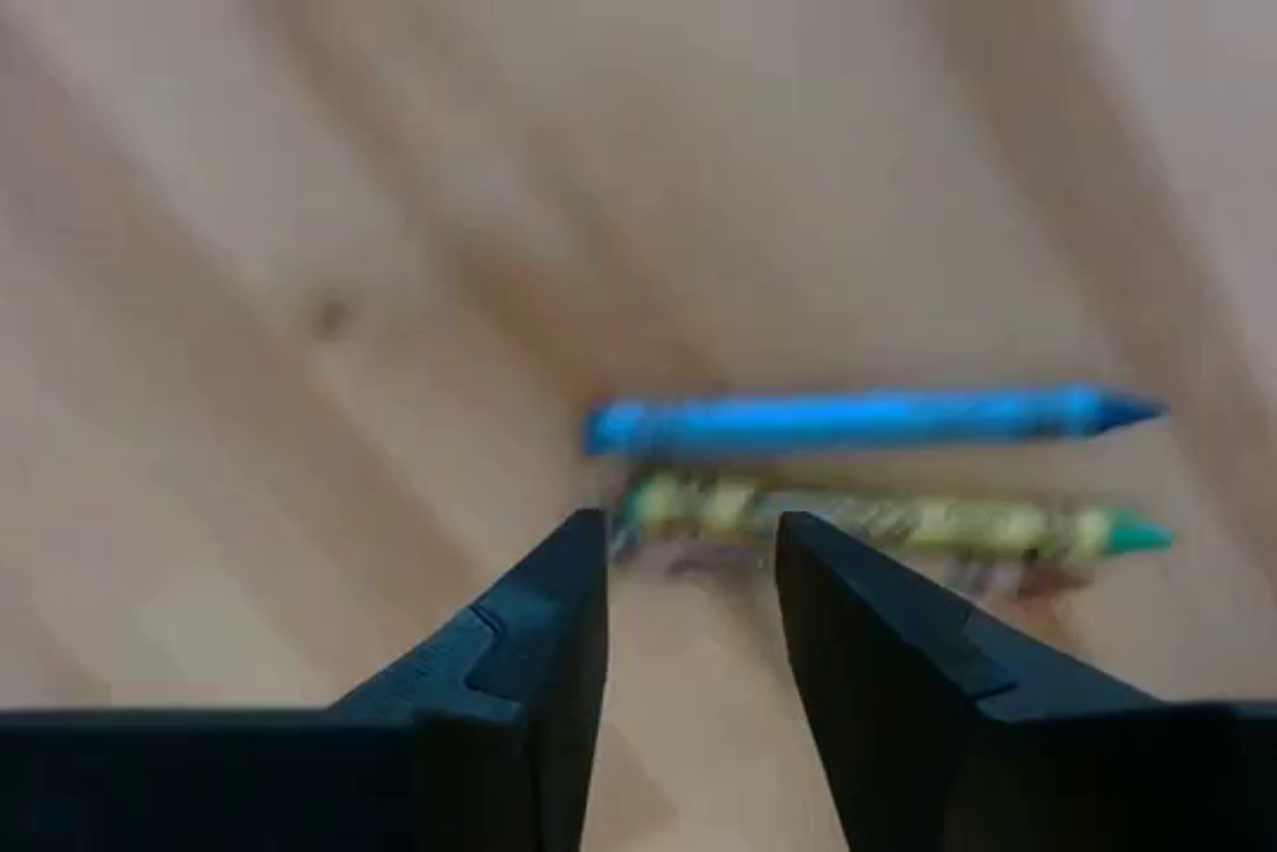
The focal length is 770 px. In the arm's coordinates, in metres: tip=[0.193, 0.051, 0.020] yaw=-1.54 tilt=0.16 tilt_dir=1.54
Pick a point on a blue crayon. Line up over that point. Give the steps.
Blue crayon: at (866, 420)
Where the gripper would land: (722, 477)
Error right in the picture ~ 0.022 m
Error up in the picture ~ 0.012 m
Picture right, in the arm's axes = (cos(yaw), sin(yaw)) = (cos(-1.54), sin(-1.54)) = (0.031, -1.000)
Picture up, in the arm's axes = (-sin(yaw), cos(yaw)) = (1.000, 0.031)
Move = error right * picture right + error up * picture up = 0.022 * (0.031, -1.000) + 0.012 * (1.000, 0.031) = (0.013, -0.022) m
Goal = tip + move = (0.193, 0.051) + (0.013, -0.022) = (0.206, 0.029) m
Length of the move = sqrt(0.013**2 + (-0.022)**2) = 0.026 m
Already lined up (within 0.02 m)? 0.026 >= 0.02, so no
